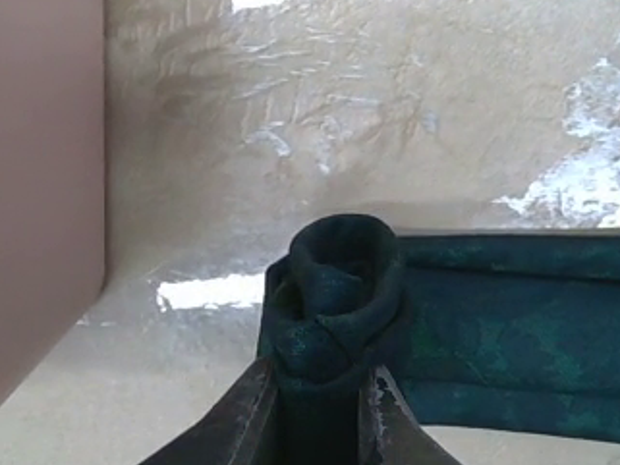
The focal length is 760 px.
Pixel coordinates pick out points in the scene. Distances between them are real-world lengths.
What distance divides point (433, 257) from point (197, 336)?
0.244 ft

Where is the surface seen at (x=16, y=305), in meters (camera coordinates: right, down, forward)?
(-0.061, 0.016, 0.162)

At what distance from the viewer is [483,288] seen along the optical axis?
19.9 centimetres

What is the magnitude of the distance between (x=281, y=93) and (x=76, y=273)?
7.1cm

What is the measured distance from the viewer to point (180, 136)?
20.9cm

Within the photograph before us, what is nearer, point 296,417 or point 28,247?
point 296,417

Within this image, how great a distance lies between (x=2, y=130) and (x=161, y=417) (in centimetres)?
11.6

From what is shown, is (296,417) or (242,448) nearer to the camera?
(242,448)

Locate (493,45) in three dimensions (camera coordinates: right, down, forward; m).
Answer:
(0.046, -0.047, 0.189)

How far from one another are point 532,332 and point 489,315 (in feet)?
0.04

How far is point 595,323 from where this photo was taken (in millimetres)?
195

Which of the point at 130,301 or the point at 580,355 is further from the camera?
the point at 130,301

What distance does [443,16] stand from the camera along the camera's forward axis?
18.9 centimetres

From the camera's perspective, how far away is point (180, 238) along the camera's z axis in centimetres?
21.7

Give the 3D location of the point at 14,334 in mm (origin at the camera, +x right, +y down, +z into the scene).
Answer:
(-62, 22, 162)

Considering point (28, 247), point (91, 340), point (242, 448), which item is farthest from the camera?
point (91, 340)

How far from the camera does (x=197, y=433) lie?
10.4 centimetres

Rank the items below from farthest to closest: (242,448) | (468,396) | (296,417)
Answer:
(468,396), (296,417), (242,448)

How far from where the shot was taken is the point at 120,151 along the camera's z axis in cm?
21.4

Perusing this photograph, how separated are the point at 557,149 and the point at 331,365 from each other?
0.10 metres

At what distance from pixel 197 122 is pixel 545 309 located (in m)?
0.11

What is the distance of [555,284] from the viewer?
0.646ft

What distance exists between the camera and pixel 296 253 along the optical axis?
155mm
